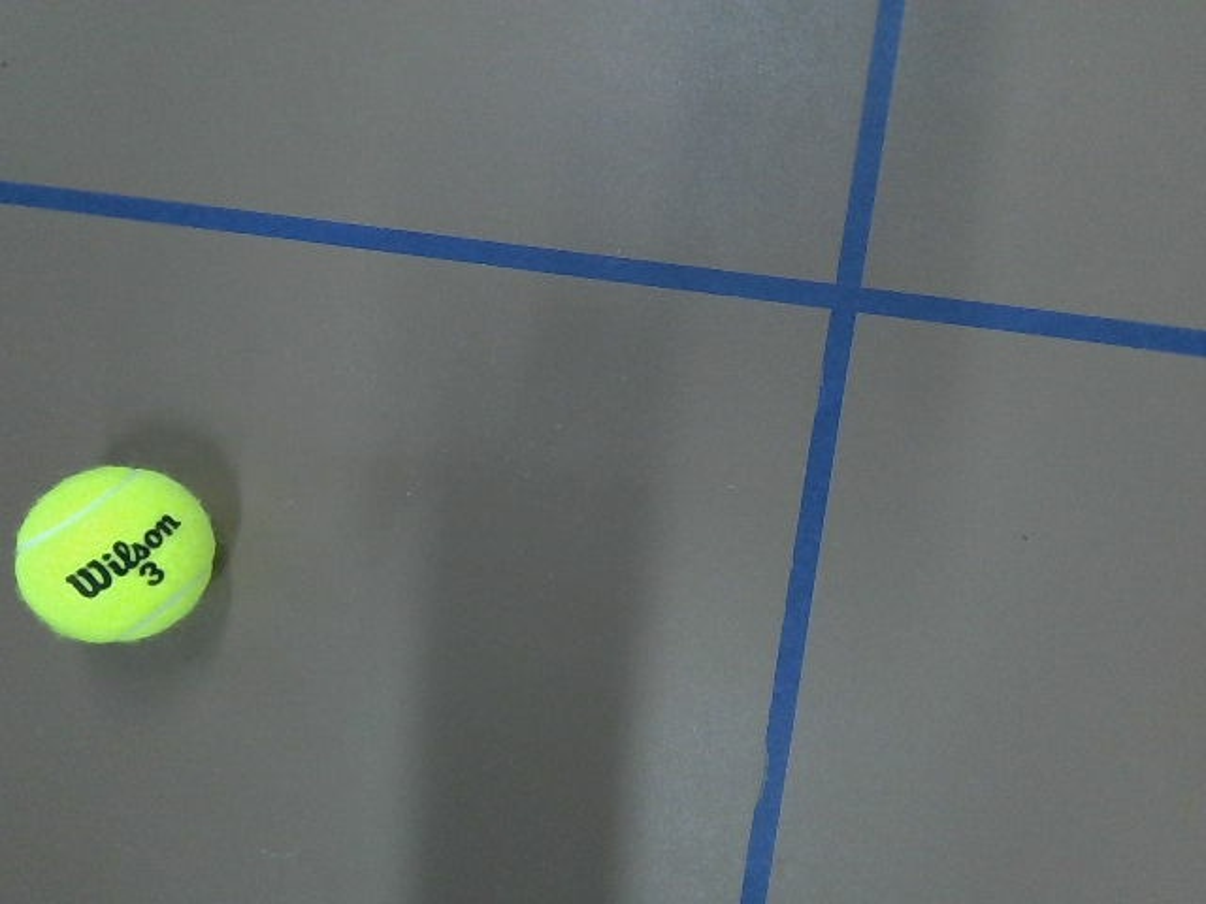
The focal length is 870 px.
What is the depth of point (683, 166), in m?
0.357
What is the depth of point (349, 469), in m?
0.369
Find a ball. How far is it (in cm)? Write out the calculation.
Pixel: (115, 547)
Edge pixels: (114, 468), (114, 641)
Span in the image = 641 - 468 = 173 px
True span ≈ 6.5 cm
Depth = focal length * true span / span in the image = 870 * 6.5 / 173 = 32.7 cm
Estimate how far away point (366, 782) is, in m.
0.367
